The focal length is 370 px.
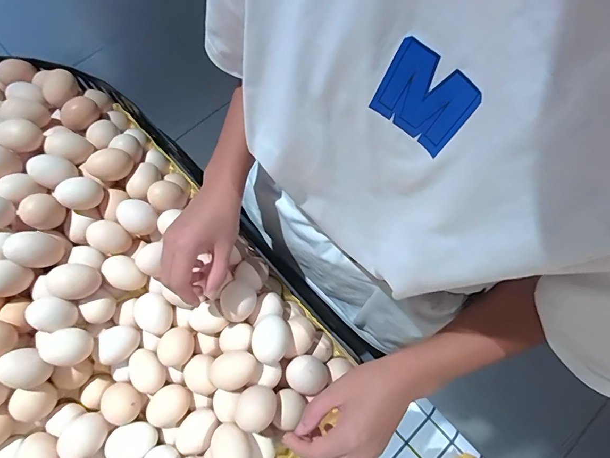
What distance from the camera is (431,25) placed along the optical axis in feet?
0.596

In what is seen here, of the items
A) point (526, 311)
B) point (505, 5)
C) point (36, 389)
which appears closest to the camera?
point (505, 5)

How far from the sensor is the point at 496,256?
0.720 feet

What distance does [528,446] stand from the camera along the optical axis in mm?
1218

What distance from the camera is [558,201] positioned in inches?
7.22

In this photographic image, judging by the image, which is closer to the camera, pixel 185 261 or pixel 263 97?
pixel 263 97

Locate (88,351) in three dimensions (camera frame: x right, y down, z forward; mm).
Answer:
(-252, 141, 426)

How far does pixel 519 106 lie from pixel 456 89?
0.033 metres

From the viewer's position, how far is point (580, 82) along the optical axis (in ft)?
0.497

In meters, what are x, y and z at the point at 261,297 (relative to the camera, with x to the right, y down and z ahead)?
(-0.056, 0.087, 0.468)

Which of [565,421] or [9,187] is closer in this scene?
[9,187]

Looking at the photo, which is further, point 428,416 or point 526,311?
point 428,416

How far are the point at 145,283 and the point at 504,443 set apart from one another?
130.2 centimetres

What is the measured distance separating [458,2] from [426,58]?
2.9 cm

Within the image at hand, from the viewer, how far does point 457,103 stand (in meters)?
0.194

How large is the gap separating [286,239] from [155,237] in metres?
0.176

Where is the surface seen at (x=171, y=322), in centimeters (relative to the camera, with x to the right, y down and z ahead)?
(-17.1, 12.0, 47.1)

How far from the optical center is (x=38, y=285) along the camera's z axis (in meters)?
0.428

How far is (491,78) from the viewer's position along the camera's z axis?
0.573 feet

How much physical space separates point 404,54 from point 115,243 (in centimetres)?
42.0

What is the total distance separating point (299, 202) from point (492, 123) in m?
0.206

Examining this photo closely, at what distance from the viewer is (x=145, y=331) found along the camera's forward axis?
47.2 centimetres

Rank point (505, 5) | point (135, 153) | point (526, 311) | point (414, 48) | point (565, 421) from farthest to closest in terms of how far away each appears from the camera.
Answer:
point (565, 421)
point (135, 153)
point (526, 311)
point (414, 48)
point (505, 5)
